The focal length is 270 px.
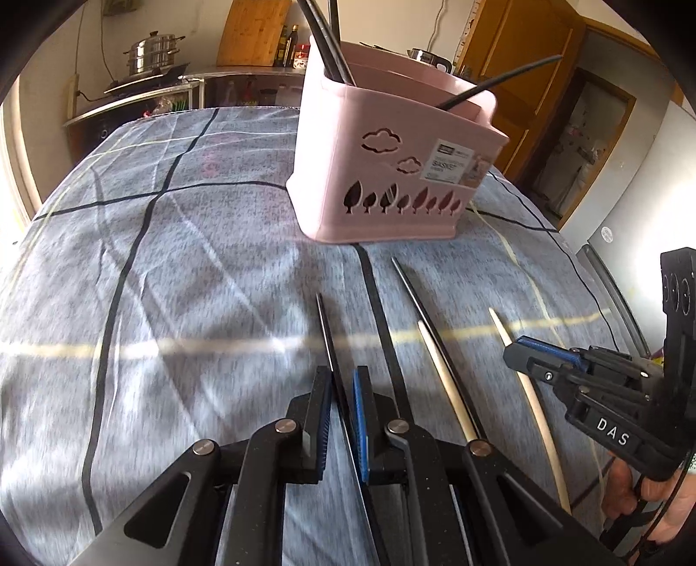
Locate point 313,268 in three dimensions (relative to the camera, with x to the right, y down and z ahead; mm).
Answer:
(-19, -22, 163)

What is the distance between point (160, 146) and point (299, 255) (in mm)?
281

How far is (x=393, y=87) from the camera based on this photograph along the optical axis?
0.137 metres

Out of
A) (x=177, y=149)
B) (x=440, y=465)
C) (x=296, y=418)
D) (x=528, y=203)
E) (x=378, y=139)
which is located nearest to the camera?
(x=440, y=465)

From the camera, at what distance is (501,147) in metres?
0.157

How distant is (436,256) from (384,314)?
0.080 metres

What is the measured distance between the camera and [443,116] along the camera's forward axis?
124 mm

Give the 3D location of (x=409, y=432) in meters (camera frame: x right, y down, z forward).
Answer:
(0.021, 0.041, 0.077)

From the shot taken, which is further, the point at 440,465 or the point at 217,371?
the point at 217,371

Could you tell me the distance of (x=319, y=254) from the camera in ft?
0.563

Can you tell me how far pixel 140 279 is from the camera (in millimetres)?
131

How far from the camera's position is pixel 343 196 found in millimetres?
164

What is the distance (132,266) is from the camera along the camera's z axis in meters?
0.134

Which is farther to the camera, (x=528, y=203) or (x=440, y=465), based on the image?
(x=528, y=203)

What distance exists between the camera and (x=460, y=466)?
0.066m

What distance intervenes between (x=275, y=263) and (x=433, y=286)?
10.8 centimetres

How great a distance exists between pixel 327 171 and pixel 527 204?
0.408 metres

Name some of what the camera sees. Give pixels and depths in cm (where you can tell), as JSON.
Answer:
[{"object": "pink utensil basket", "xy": [391, 173], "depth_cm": 15.8}, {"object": "black chopstick", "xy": [425, 315], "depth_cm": 16.1}, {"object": "steel pot", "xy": [152, 52]}]
